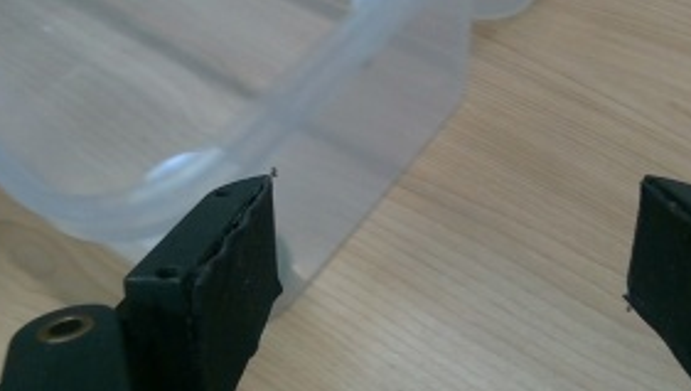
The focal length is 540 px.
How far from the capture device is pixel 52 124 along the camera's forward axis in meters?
0.290

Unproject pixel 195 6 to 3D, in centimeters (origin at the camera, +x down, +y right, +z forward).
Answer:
(-11.4, -8.9, 32.9)

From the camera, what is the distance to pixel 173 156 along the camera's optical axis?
0.878 feet

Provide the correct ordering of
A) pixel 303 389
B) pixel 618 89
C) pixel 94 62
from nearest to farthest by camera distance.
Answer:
pixel 303 389 < pixel 618 89 < pixel 94 62

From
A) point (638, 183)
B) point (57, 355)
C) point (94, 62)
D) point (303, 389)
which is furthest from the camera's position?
point (94, 62)

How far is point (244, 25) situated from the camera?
31.3 centimetres

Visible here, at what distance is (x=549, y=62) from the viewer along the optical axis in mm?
266

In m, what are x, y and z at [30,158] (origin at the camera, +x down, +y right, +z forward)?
(-0.019, -0.153, 0.280)

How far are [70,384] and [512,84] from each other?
0.798 ft

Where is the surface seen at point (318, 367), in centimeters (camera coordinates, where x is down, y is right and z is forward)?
(6.4, -0.9, 20.3)

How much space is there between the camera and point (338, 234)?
0.748 ft

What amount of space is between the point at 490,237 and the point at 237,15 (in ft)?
0.658

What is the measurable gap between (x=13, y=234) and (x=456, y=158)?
0.202m

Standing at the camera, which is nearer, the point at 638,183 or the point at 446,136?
the point at 638,183

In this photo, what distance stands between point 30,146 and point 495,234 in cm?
23.1

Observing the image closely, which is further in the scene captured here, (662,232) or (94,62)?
(94,62)

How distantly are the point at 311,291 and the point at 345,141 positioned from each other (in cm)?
6.3

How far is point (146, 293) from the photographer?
0.070m

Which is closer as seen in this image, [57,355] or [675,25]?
[57,355]

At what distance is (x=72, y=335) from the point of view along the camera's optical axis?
0.228 feet

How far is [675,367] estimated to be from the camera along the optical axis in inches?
7.12

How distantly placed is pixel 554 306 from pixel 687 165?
0.094 m

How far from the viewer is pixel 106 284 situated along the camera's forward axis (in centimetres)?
23.5
